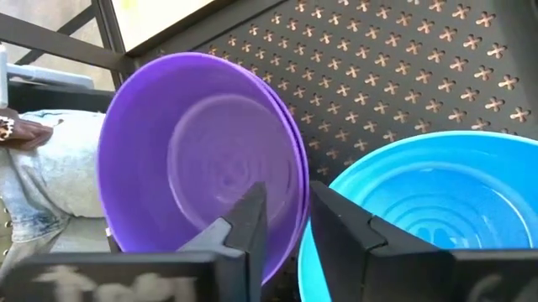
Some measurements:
alignment move for the blue mini bowl at column 446, row 209?
(a) right 7.9 cm and down 1.9 cm (b) left 7.9 cm and down 1.9 cm
Answer:
a
What's the straight-line gap from fingertip to the purple mini bowl at column 193, row 158?
(a) 13.4 cm (b) 9.4 cm (c) 19.2 cm
Answer:
b
How far off is the blue mini bowl at column 446, row 209 from whoever took this picture?
(a) 26.7 cm (b) 52.9 cm (c) 13.5 cm
Answer:
c
